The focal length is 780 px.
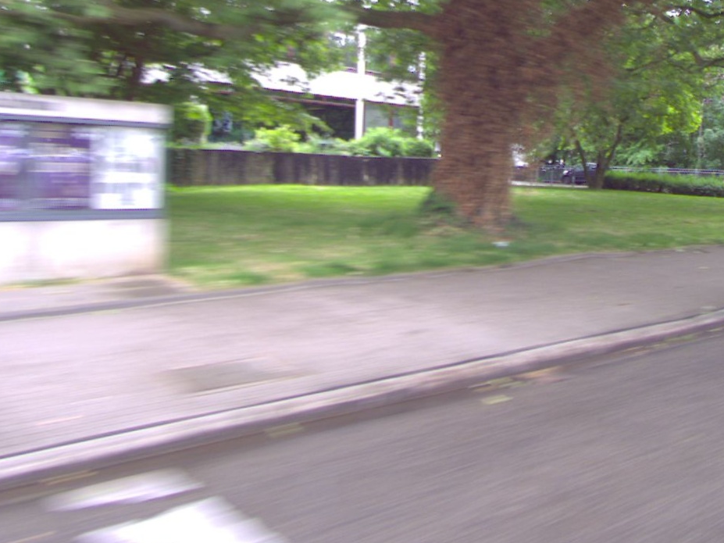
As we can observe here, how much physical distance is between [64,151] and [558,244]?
23.1 feet

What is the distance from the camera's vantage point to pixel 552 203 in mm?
22531

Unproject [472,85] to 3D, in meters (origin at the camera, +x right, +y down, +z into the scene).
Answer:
(1.83, -2.94, 12.45)

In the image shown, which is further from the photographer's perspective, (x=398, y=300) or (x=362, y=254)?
(x=362, y=254)

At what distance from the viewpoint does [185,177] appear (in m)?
26.8

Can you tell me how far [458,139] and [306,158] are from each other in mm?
18506

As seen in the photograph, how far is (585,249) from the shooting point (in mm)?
11498

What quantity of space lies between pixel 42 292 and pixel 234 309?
1797 millimetres

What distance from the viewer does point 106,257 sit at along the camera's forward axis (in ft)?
27.1

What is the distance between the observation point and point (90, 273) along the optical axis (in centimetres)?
819

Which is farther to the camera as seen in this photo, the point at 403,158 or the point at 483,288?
the point at 403,158

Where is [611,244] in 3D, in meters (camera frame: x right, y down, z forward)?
(4.00, -0.41, 12.24)

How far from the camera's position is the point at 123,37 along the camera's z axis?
20.5 meters

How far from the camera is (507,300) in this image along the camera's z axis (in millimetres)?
8199

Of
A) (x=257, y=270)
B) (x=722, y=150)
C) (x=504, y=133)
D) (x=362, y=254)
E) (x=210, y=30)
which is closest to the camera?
(x=257, y=270)

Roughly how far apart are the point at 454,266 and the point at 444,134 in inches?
137

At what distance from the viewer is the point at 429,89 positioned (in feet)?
42.9

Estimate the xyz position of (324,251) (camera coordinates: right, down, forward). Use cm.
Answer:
(-47, -25, 1013)

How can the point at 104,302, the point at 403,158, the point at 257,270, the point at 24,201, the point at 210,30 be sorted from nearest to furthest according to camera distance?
1. the point at 104,302
2. the point at 24,201
3. the point at 257,270
4. the point at 210,30
5. the point at 403,158

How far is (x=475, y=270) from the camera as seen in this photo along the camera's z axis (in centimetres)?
997

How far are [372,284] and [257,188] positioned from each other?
17.7 metres

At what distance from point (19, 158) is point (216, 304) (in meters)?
2.38

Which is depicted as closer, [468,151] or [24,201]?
[24,201]
